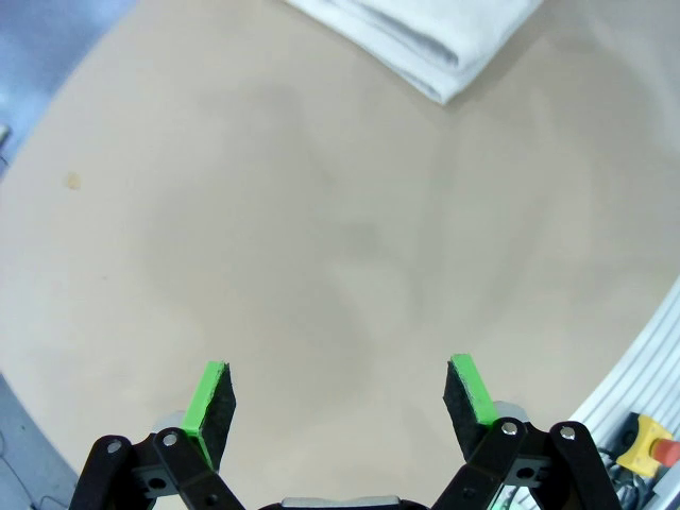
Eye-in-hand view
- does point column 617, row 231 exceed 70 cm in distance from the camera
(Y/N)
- N.
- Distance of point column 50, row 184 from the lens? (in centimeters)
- The depth is 31.3 cm.
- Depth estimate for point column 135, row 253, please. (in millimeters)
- Depth: 311 mm.
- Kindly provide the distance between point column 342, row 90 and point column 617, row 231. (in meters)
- It's about 0.280 m.
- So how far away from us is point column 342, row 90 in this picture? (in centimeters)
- Around 29.7 cm.
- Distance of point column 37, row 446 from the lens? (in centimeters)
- About 122.7 cm from the camera.
